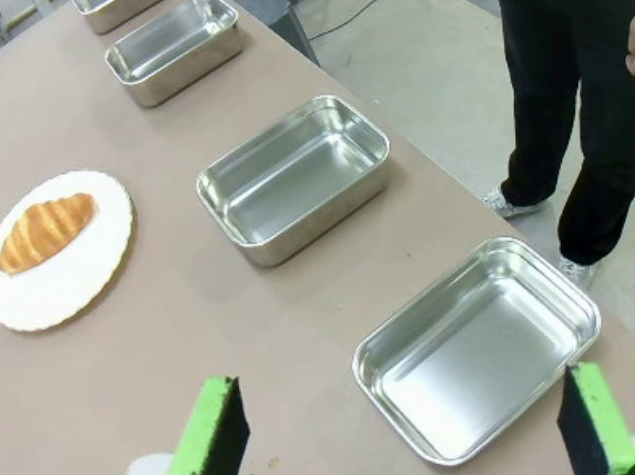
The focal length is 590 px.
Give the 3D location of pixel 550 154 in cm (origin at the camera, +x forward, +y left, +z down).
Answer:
(136.3, -57.7, -20.8)

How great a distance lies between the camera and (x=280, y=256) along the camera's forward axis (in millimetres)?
571

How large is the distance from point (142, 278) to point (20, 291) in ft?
0.549

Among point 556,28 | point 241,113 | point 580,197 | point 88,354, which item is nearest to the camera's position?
point 88,354

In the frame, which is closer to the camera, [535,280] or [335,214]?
[535,280]

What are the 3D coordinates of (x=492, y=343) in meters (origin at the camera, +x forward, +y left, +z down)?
(0.487, -0.151, 0.093)

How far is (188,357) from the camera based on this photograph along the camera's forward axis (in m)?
0.551

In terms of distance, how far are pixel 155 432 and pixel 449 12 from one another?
210.6 cm

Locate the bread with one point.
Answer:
(46,231)

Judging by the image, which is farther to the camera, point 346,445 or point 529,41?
point 529,41

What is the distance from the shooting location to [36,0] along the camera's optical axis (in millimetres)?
2174

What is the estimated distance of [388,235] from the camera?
576 millimetres

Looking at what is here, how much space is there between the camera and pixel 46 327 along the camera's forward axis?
0.591 meters

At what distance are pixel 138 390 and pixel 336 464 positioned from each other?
0.211 m

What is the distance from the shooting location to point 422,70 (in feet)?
6.668

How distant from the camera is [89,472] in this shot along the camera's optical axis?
505 mm

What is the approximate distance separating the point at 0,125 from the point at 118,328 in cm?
49.7

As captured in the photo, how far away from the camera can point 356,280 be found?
0.556 m
